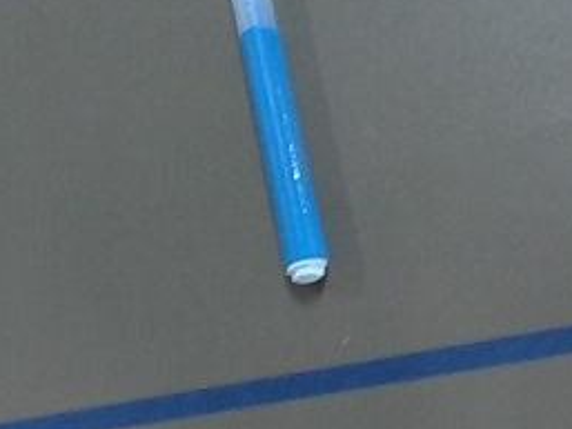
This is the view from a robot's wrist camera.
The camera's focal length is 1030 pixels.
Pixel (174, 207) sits 402mm from the camera.
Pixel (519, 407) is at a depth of 354mm.
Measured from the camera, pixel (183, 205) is 401mm away.
